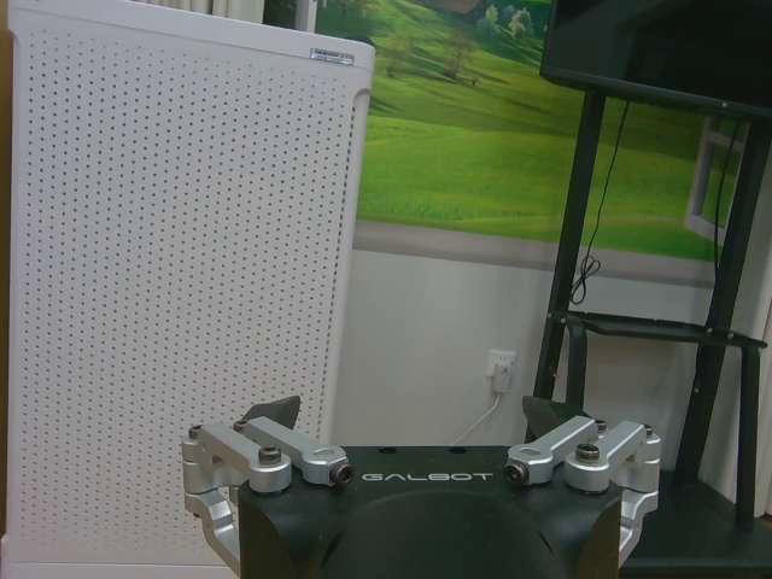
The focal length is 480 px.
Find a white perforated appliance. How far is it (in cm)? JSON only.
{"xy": [188, 144], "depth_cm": 76.2}
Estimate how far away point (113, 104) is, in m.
0.740
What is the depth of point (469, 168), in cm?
133.2
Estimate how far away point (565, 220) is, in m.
1.268
